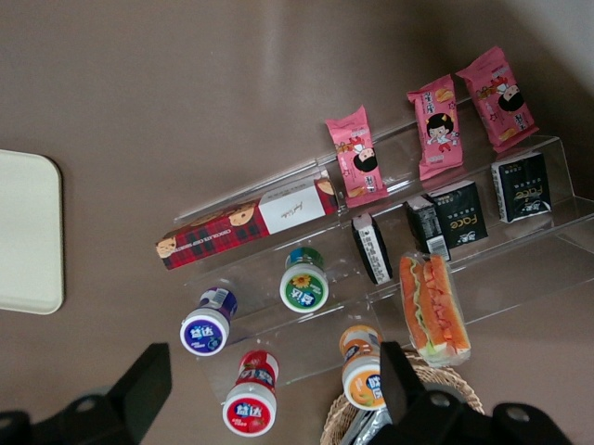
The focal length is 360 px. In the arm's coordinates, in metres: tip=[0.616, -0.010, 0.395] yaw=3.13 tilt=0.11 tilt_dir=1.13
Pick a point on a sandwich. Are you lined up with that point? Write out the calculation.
Sandwich: pixel (432, 312)
Spot straight below the gripper: (304, 212)
Offset right in the picture ≈ 0.125 m
Offset up in the picture ≈ -0.078 m
Picture right, in the arm's axes = (cos(yaw), sin(yaw)) = (cos(3.13), sin(3.13)) = (-1.000, 0.012)
Picture up, in the arm's axes = (-sin(yaw), cos(yaw)) = (-0.012, -1.000)
Move = offset right × picture right + offset up × picture up = 0.125 × (-1.000, 0.012) + (-0.078) × (-0.012, -1.000) = (-0.124, 0.080) m
Goal = tip + move = (0.616, -0.010) + (-0.124, 0.080) = (0.492, 0.070) m
Length of the move = √((-0.124)² + 0.080²) = 0.148 m
Lined up (within 0.02 m)? 0.148 ≥ 0.02, so no
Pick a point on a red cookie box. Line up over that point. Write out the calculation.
Red cookie box: pixel (306, 199)
Spot straight below the gripper: (304, 212)
Offset right in the picture ≈ 0.003 m
Offset up in the picture ≈ 0.016 m
Picture right, in the arm's axes = (cos(yaw), sin(yaw)) = (cos(3.13), sin(3.13)) = (-1.000, 0.012)
Picture up, in the arm's axes = (-sin(yaw), cos(yaw)) = (-0.012, -1.000)
Move = offset right × picture right + offset up × picture up = 0.003 × (-1.000, 0.012) + 0.016 × (-0.012, -1.000) = (-0.003, -0.016) m
Goal = tip + move = (0.616, -0.010) + (-0.003, -0.016) = (0.613, -0.026) m
Length of the move = √((-0.003)² + (-0.016)²) = 0.016 m
Already lined up (within 0.02 m)? 0.016 < 0.02, so yes
